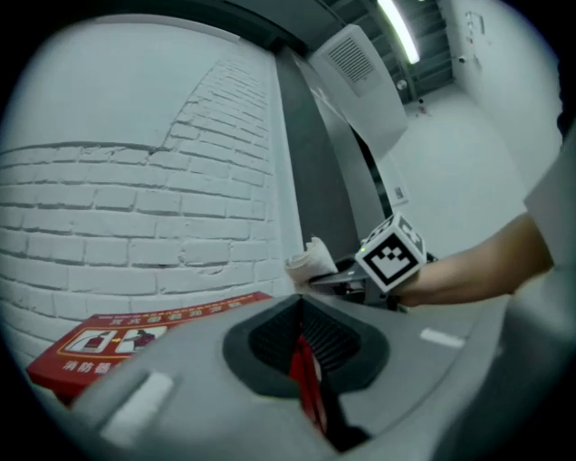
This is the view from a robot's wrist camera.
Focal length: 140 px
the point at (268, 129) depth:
553 millimeters.
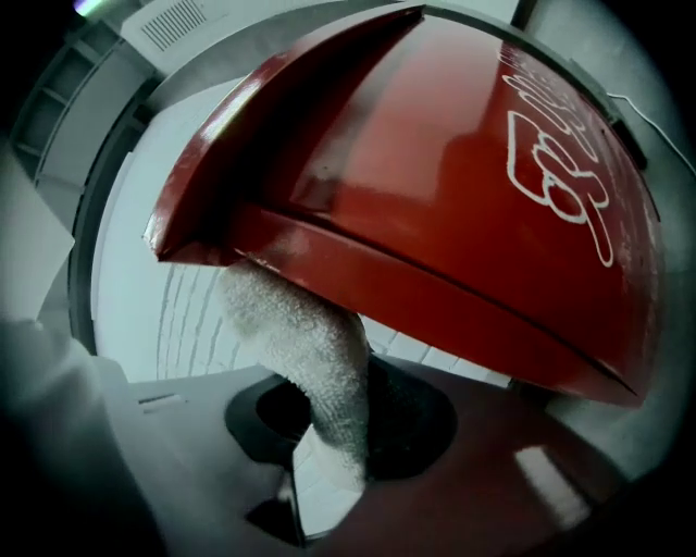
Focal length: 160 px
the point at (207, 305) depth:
311 millimeters.
